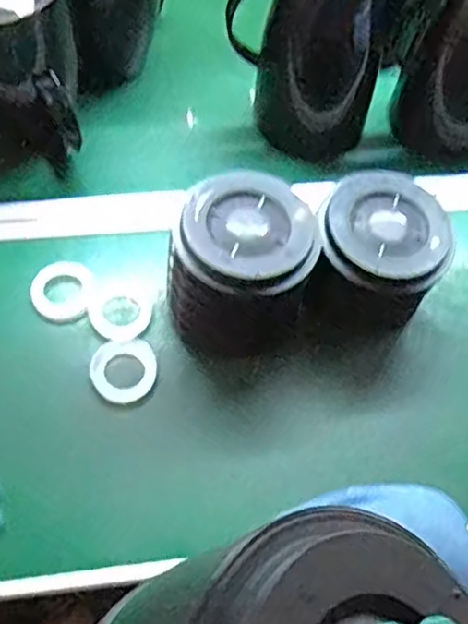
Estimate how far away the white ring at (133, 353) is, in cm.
61.0
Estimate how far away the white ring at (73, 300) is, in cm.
64.2
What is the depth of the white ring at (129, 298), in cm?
63.8
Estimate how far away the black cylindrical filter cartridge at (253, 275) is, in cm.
59.5
